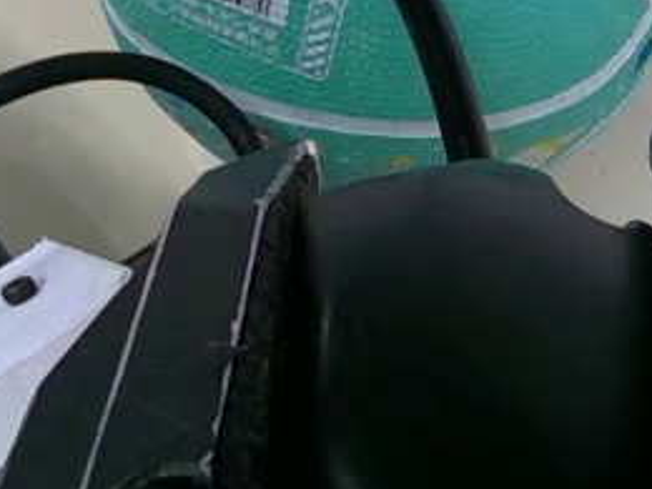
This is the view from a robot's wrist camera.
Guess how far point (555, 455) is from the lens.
7.1 centimeters
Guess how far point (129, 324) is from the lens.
6.8 centimeters
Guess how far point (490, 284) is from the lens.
7.8 centimeters
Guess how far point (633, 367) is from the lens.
7.5 centimeters
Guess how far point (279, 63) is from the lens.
22.3 centimeters
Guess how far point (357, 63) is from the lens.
21.8 centimeters
